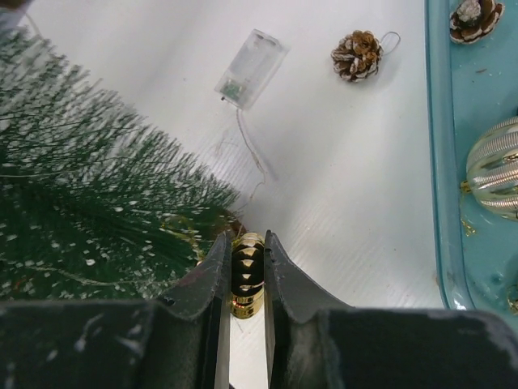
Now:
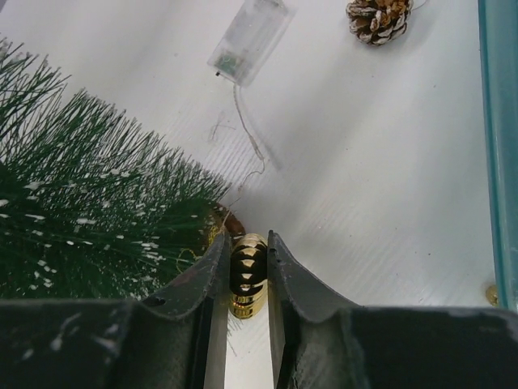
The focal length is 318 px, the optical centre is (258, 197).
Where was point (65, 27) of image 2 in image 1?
[80, 48]
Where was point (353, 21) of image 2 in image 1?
[336, 63]
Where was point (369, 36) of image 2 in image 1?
[349, 76]
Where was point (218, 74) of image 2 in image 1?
[223, 98]
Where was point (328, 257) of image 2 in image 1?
[315, 253]
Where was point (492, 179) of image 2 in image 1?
[434, 194]
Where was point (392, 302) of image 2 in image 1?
[366, 288]
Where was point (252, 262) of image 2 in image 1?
moved
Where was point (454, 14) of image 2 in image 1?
[414, 62]
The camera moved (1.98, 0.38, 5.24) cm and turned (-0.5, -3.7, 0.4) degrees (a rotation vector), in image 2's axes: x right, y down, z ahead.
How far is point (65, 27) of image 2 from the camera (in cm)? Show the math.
In image 1: (80, 48)
Lens distortion: small
Corrected for the turn = (80, 48) rotated by (0.5, 3.7, -0.4) degrees = (104, 51)
Disparity in x = 104 - 65 = 39 px
Pixels from centre = 104 - 258 = -154 px
Depth = (focal length * move right - pixels from centre * move ahead) / disparity = (318 * 1.98 - (-154) * 5.24) / 39 = (629.64 - (-806.96)) / 39 = 1436.6 / 39 = 36.8 cm
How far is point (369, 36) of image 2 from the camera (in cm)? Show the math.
In image 1: (349, 76)
Lens distortion: small
Corrected for the turn = (349, 76) rotated by (0.5, 3.7, -0.4) degrees = (371, 70)
Disparity in y = 70 - 36 = 34 px
Pixels from centre = 70 - 197 = -127 px
Depth = (focal length * move down - pixels from centre * move ahead) / disparity = (318 * 0.38 - (-127) * 5.24) / 34 = (120.84 - (-665.48)) / 34 = 786.32 / 34 = 23.1 cm
